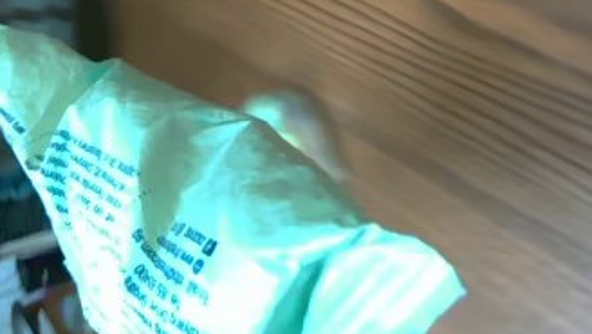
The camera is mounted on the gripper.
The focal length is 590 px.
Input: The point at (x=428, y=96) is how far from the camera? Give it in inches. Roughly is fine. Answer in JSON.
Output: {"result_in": 9}
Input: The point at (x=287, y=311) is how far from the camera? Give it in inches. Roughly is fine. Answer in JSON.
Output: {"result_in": 3}
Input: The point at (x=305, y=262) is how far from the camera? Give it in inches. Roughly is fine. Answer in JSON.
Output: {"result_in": 3}
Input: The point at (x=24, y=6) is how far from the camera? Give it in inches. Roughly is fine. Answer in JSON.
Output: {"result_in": 17}
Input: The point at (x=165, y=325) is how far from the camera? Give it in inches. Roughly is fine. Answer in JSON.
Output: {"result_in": 3}
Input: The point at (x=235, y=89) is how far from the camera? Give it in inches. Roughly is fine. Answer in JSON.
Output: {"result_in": 14}
